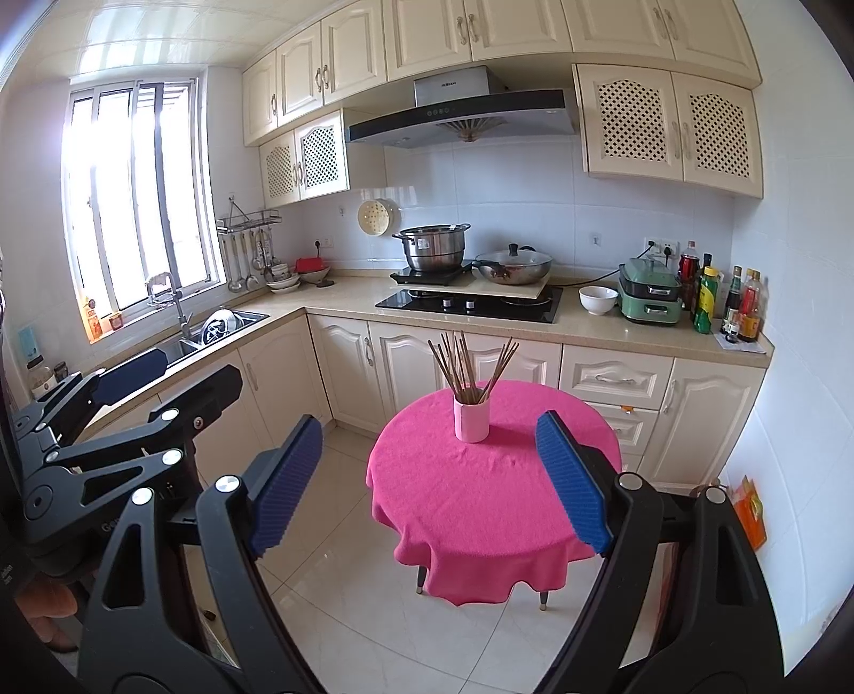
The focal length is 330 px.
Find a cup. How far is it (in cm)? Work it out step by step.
Pixel: (471, 422)
Endpoints: (453, 421), (489, 421)
Size in pixels = 489 - 453 = 36 px
Real size ~ 8.0 cm
Depth = focal length * real size / size in pixels = 330 * 8.0 / 36 = 73.3 cm
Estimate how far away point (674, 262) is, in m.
1.171
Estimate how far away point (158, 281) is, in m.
1.152
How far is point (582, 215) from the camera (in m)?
1.321
